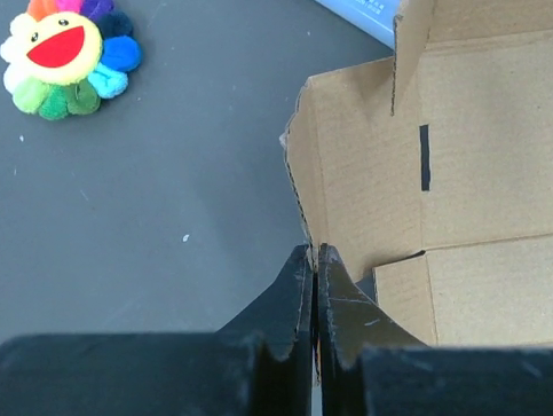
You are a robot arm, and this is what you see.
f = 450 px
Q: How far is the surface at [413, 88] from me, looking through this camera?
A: I'd estimate 18.9 cm.
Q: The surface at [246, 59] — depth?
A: It's about 23.5 cm away.
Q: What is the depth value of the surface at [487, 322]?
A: Roughly 19.7 cm.
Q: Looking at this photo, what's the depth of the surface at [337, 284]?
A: Its depth is about 10.7 cm.
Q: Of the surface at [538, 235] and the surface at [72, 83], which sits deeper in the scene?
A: It's the surface at [72, 83].
